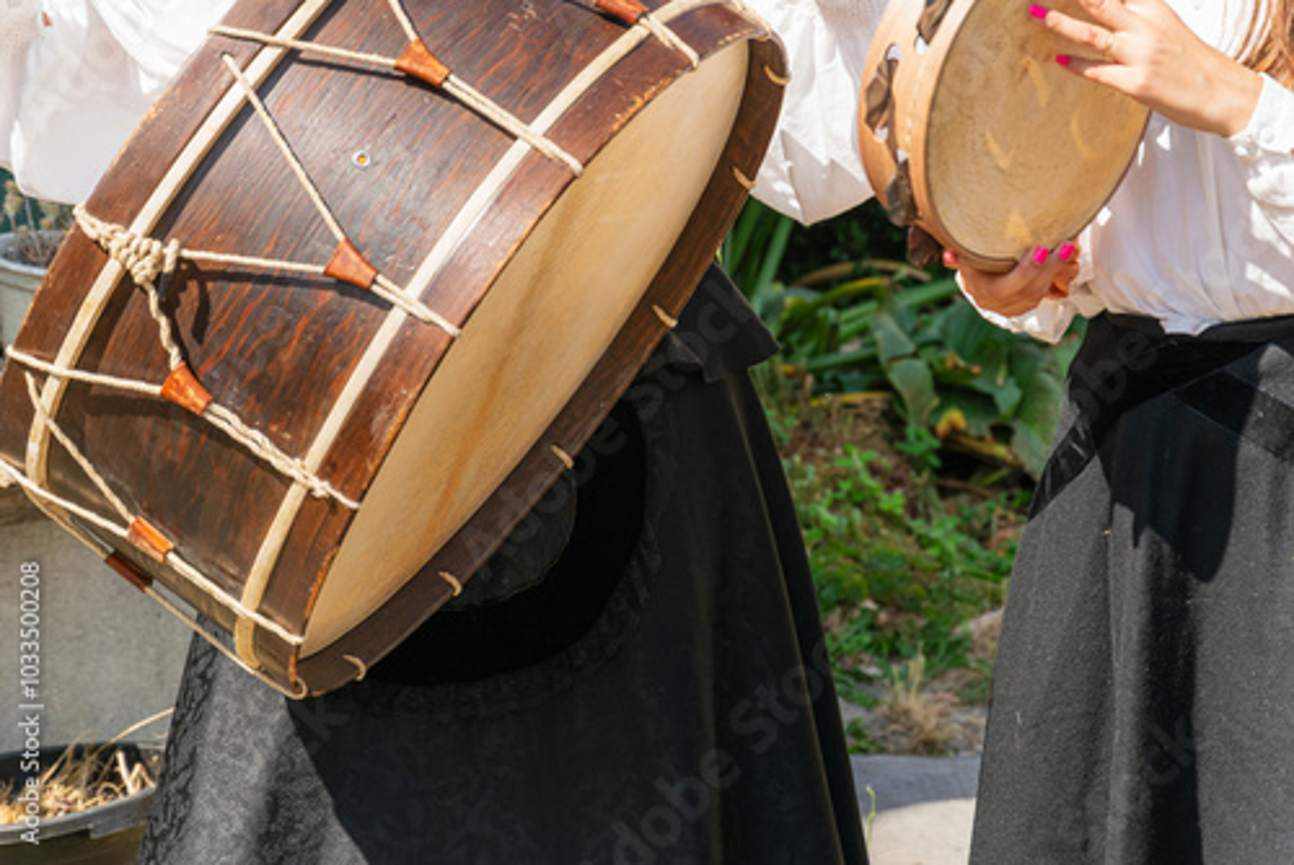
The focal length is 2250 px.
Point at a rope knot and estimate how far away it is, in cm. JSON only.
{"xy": [130, 249], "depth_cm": 159.5}
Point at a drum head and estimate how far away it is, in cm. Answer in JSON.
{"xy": [531, 340], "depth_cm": 176.5}
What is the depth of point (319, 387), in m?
1.568
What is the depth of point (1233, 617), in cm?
182.3
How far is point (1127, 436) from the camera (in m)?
1.882
